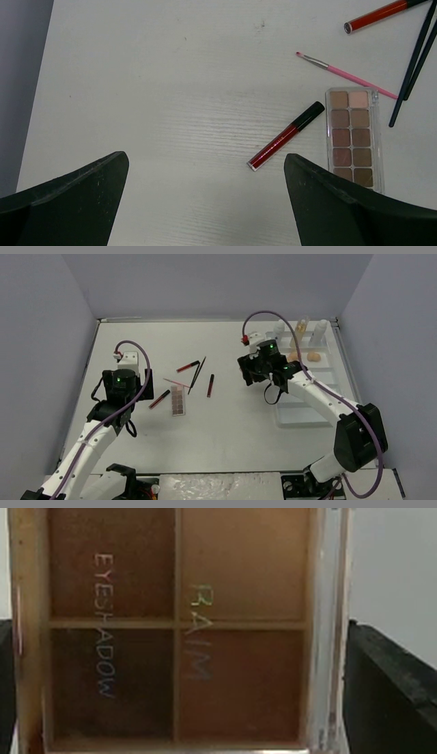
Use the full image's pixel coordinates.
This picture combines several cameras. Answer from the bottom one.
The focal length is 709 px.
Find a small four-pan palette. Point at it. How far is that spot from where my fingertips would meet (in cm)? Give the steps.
Where the fingertips would meet: pixel (178, 636), depth ≈ 14.9 cm
Small four-pan palette: pixel (179, 618), depth ≈ 13.6 cm
Ahead = object depth − fingertip depth = 13.6 − 14.9 = -1.3 cm
Right of the fingertips ≈ 0.0 cm
Down from the fingertips ≈ -0.5 cm
Total distance = √(ahead² + right² + down²) = √((-1.3)² + 0.0² + (-0.5)²) = 1.4 cm
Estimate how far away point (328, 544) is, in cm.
13.5
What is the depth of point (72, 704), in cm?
13.9
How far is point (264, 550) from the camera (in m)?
0.134
